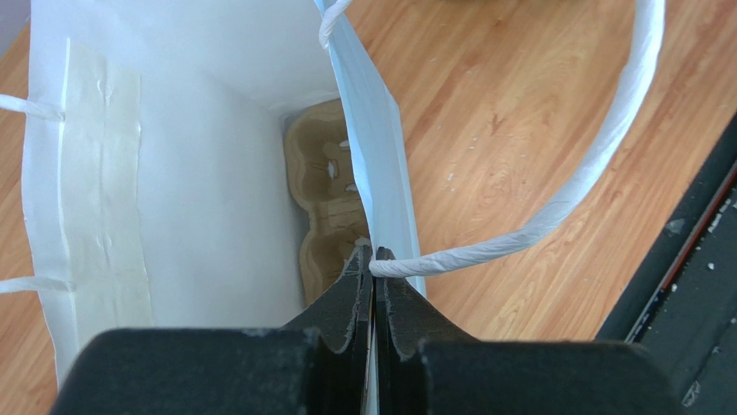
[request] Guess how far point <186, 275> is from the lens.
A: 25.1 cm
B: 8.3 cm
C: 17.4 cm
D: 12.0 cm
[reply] A: 25.1 cm
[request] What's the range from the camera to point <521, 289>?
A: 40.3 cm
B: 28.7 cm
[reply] A: 40.3 cm
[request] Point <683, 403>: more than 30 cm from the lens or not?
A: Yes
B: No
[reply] A: Yes
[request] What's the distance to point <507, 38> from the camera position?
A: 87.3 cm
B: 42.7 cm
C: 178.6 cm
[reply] B: 42.7 cm
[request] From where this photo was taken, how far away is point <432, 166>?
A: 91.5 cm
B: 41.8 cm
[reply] B: 41.8 cm
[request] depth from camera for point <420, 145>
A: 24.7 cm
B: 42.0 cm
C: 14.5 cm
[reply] B: 42.0 cm
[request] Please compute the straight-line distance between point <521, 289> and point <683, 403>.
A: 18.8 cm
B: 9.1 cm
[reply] A: 18.8 cm
